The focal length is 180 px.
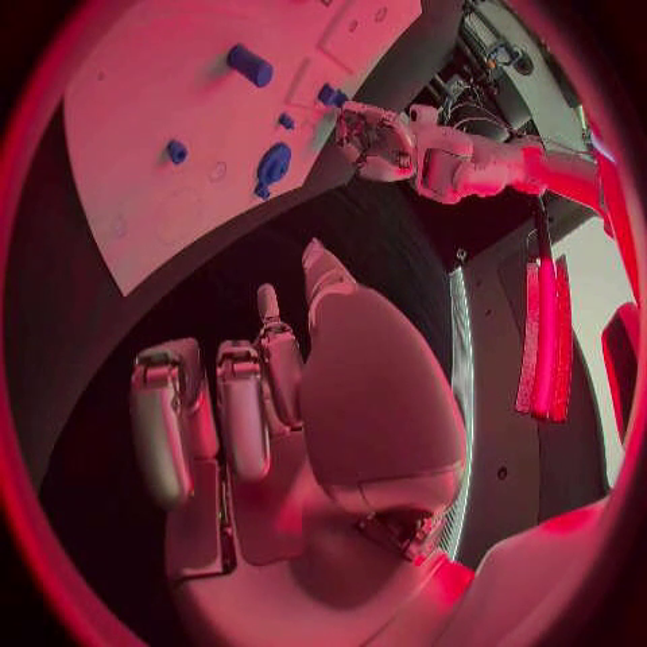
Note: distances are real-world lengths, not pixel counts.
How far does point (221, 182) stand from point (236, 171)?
2.3 cm

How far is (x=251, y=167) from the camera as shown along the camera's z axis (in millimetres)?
208

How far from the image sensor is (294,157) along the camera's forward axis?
0.271 meters

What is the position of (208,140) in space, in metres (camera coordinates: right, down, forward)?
(-0.109, -0.143, 0.122)

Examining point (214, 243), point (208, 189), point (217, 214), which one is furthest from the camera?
point (214, 243)

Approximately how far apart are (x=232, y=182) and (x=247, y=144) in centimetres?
4.8

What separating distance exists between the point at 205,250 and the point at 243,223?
9.7cm

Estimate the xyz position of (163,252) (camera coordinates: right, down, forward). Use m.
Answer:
(-0.196, -0.071, 0.172)

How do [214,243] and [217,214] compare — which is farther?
[214,243]

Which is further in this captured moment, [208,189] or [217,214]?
[217,214]

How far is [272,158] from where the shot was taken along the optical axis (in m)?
0.215

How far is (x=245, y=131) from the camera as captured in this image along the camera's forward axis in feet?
0.493

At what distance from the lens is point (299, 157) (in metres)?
0.285

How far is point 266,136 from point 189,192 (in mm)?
113

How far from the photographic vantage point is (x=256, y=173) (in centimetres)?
22.7

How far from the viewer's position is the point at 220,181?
0.179 m

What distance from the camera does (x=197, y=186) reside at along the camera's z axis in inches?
6.06

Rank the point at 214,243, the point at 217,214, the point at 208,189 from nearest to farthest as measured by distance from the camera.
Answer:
the point at 208,189 < the point at 217,214 < the point at 214,243

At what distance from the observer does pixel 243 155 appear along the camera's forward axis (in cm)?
17.8

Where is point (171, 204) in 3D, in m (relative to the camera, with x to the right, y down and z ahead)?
(-0.157, -0.101, 0.138)

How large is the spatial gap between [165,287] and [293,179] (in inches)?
11.76

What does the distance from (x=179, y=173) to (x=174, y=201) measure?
2.8 centimetres
